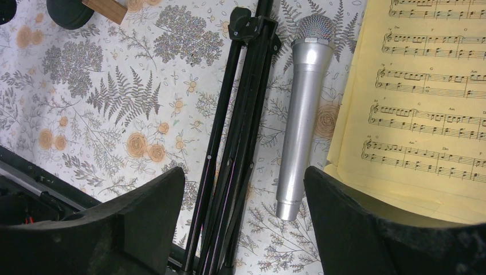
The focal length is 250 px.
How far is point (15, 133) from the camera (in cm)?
49.2
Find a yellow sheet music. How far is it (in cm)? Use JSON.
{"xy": [424, 97], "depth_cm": 26.6}
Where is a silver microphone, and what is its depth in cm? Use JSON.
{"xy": [301, 114], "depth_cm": 27.7}
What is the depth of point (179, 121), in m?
0.368
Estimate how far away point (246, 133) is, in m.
0.274
